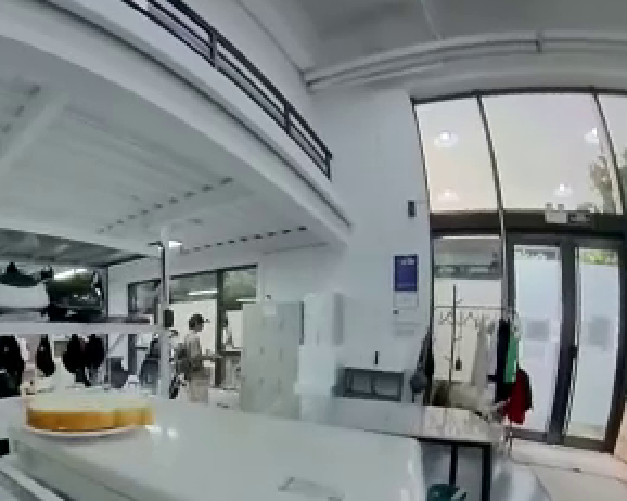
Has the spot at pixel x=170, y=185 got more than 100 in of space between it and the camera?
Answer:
Yes
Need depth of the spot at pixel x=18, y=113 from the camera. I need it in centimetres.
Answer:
About 161.7 cm
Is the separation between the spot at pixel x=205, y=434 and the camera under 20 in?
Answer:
Yes
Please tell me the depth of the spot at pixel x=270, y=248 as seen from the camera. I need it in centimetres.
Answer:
About 506.2 cm
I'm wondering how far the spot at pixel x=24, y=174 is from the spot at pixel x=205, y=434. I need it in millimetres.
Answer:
About 3071 mm
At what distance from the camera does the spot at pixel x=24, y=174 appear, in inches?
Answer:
About 85.9 in
